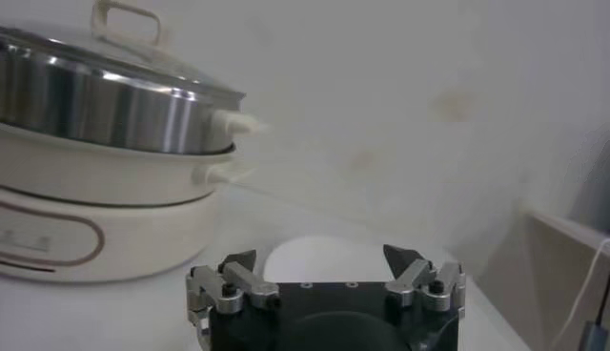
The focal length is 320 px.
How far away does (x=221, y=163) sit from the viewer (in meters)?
0.355

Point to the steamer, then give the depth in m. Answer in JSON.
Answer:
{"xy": [105, 105], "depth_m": 0.256}

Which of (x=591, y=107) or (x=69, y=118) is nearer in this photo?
(x=69, y=118)

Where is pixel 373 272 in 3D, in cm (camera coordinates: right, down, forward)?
(10.6, 14.6, 50.5)

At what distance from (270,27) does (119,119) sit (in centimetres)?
49.6

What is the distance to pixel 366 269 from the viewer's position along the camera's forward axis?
0.507 m

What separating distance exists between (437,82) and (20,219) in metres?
0.703

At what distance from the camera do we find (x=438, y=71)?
26.06 inches

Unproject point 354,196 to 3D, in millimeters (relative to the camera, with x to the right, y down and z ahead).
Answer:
(108, 36, 729)

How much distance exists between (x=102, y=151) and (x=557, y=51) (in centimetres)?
82.1

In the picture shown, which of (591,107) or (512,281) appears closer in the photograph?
(591,107)

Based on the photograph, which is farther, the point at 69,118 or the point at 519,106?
the point at 519,106

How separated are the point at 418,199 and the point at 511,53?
0.358 m

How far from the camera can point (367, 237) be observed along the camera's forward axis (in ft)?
2.188

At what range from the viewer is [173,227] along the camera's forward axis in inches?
13.36

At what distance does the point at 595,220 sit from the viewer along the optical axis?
70.6cm

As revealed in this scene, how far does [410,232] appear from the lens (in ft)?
2.421

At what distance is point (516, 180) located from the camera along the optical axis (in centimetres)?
69.9
